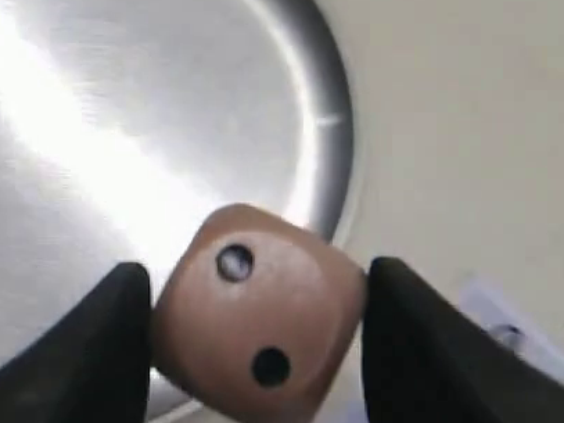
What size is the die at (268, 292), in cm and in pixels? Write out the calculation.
Actual size ~ 3.0 cm
Opposite edges: (212, 407), (300, 229)
Size in pixels = sqrt((300 - 212)**2 + (407 - 229)**2) = 199 px
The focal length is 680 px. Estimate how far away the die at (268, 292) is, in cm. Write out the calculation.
Depth = focal length * actual size / size in pixels = 680 * 3.0 / 199 = 10.3 cm
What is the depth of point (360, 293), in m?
0.108
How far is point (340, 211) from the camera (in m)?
0.304
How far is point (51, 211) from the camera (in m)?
0.307
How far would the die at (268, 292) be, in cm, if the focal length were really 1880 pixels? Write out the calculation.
Depth = focal length * actual size / size in pixels = 1880 * 3.0 / 199 = 28.3 cm
